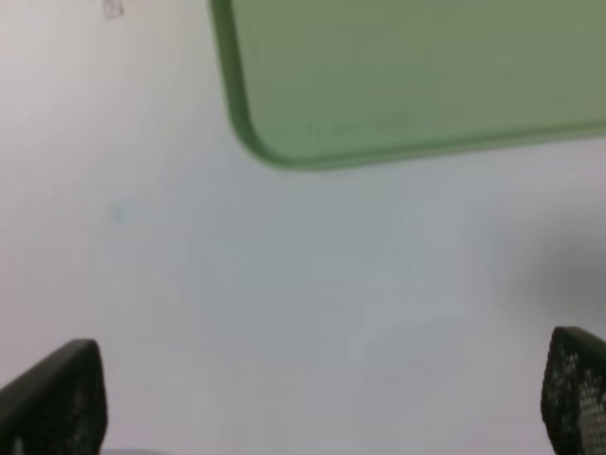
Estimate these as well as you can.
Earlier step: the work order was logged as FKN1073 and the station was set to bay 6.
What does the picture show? A pale, mostly bare surface with part of a green, rimmed, tray-like object at the top and two dark textured gripper tips at the lower left and right.
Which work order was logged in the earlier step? The work order logged was FKN1073.
Could you work out the distance between the tray at pixel <399, 85> and point <462, 108>? Use meters. 0.035 m
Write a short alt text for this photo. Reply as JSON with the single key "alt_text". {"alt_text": "Blurry view of a green tray on a pale surface, with dark gripper tips at the lower corners"}
Estimate depth: point <556, 71>. Use meters. 0.295 m
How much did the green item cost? The photo can't tell me what it cost.
camera to the tray at pixel <399, 85> distance pls
Use meters. 0.303 m
